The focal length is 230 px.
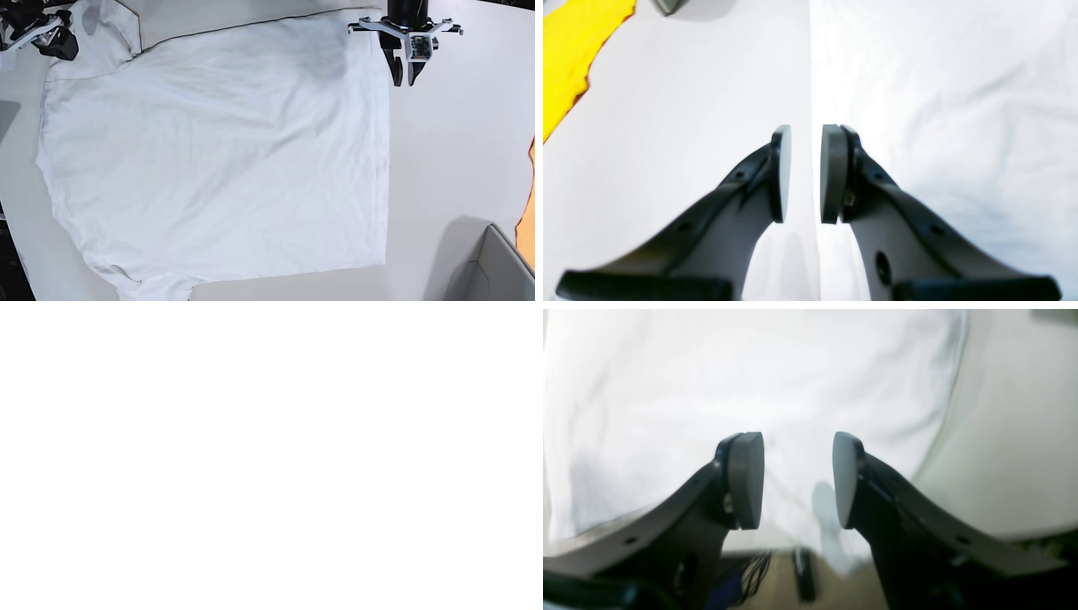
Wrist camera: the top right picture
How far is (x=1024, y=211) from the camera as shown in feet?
0.616

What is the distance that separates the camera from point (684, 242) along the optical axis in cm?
5.6

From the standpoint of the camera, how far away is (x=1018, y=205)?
190 mm

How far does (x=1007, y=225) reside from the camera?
0.612ft
